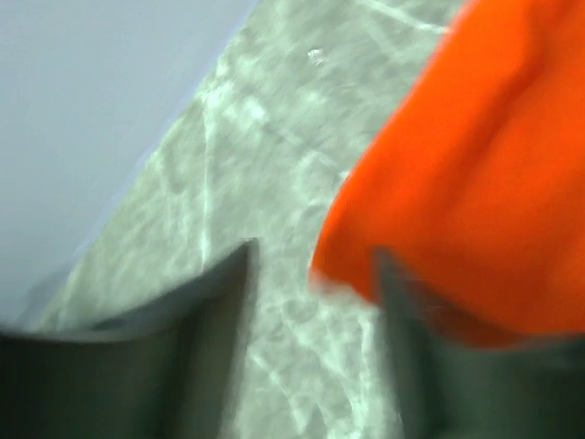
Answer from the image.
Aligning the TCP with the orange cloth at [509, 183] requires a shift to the right.
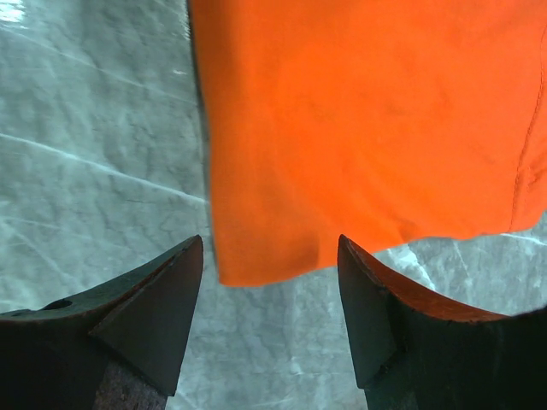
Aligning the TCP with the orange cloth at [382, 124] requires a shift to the right.
